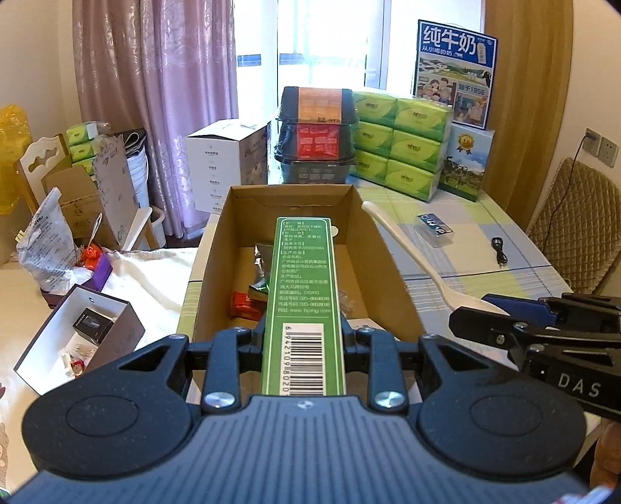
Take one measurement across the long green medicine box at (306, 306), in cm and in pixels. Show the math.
True span ≈ 2.9 cm
Opposite edges: (267, 306), (339, 306)
Span in the image = 339 − 267 = 72 px
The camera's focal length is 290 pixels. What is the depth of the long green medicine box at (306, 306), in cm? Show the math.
Distance from the camera = focal length × true span / span in the image = 290 × 2.9 / 72 = 11.7 cm
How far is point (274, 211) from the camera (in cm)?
49.6
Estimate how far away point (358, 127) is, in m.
0.724
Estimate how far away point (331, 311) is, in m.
0.111
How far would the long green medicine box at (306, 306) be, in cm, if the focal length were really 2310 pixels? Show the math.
Distance from the camera = focal length × true span / span in the image = 2310 × 2.9 / 72 = 93.0 cm
